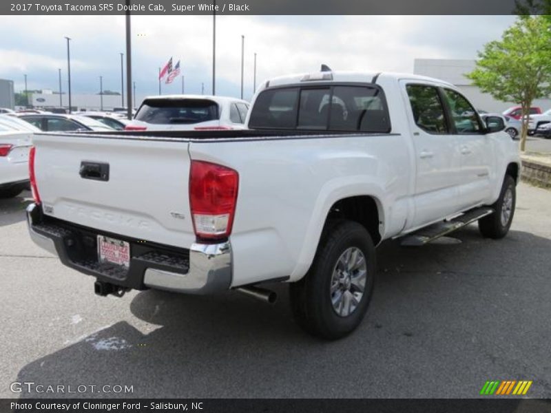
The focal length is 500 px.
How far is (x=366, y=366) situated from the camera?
3270 millimetres

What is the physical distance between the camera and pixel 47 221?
3.71 meters

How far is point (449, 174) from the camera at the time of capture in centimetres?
492

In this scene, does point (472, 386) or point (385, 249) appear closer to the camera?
point (472, 386)

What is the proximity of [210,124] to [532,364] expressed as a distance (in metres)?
7.09

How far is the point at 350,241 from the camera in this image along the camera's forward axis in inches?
141

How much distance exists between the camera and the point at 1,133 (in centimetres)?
790

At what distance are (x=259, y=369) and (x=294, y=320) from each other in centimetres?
59

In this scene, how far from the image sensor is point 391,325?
3912 mm

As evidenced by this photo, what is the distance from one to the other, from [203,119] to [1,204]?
12.8ft

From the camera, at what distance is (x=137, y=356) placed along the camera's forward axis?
3365 millimetres

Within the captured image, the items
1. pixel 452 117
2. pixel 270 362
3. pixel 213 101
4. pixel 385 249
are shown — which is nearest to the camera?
pixel 270 362

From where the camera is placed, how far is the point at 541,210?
8695mm

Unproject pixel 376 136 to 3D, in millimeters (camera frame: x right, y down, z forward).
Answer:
(781, -541, 3836)

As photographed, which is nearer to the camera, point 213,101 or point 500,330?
point 500,330

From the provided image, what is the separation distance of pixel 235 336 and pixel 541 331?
235 cm

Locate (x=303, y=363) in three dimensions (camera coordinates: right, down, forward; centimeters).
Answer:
(19, 105, 331)

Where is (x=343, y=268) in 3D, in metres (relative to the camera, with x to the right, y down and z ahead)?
(0.50, 0.46, 3.65)

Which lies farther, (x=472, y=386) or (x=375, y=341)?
(x=375, y=341)

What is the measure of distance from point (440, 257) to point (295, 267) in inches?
129

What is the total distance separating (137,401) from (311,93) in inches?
127

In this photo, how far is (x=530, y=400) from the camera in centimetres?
292

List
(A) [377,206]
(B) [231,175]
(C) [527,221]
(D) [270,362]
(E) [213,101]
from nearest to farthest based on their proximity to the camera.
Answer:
(B) [231,175], (D) [270,362], (A) [377,206], (C) [527,221], (E) [213,101]
